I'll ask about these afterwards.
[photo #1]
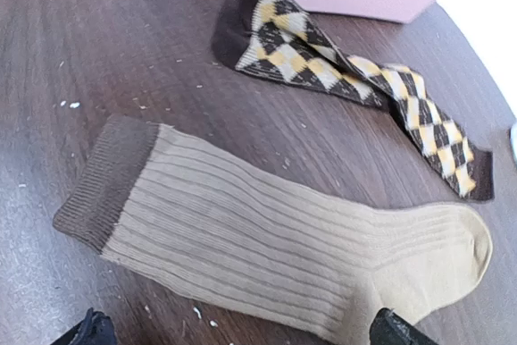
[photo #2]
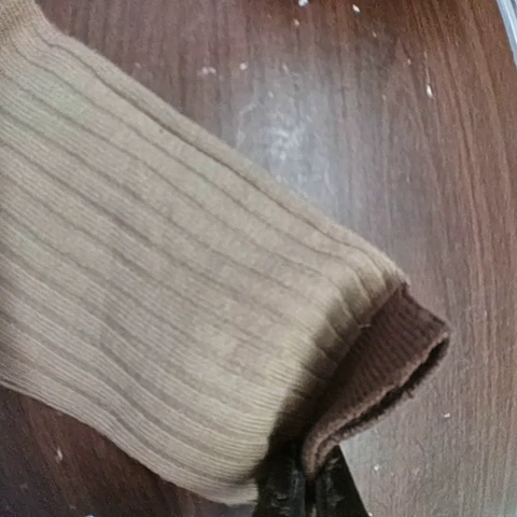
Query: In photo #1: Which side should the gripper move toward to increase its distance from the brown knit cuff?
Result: right
